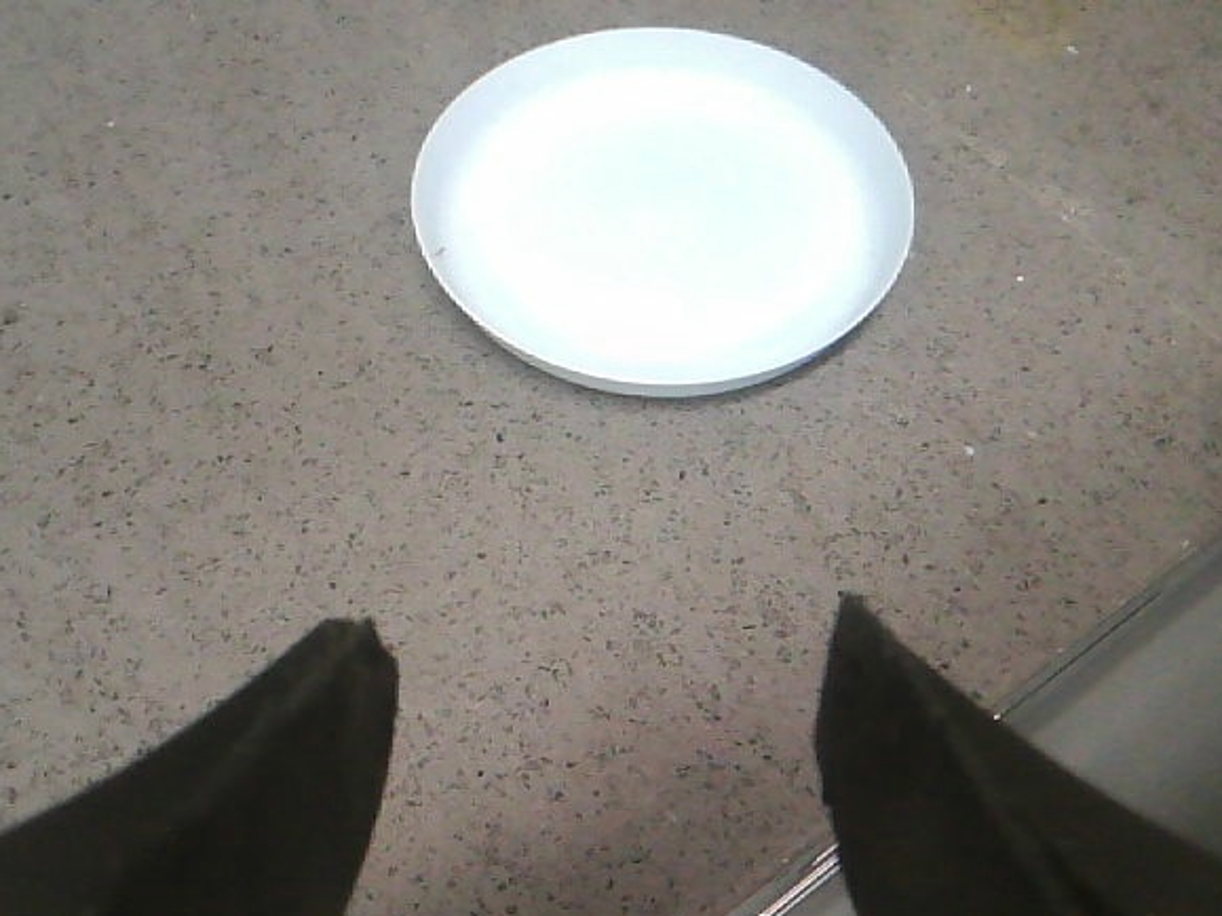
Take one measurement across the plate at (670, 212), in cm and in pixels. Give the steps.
Real size ~ 18.2 cm
Edges: (412, 212), (912, 212)
Size in the image = 912 - 412 = 500 px
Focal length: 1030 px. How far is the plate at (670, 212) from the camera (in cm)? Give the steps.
Depth = focal length * real size / size in the image = 1030 * 18.2 / 500 = 37.5 cm
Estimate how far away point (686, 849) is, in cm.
27.5
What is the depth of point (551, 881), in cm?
27.0
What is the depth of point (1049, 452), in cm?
34.4
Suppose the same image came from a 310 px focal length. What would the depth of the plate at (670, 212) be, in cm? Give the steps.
Depth = focal length * real size / size in the image = 310 * 18.2 / 500 = 11.3 cm
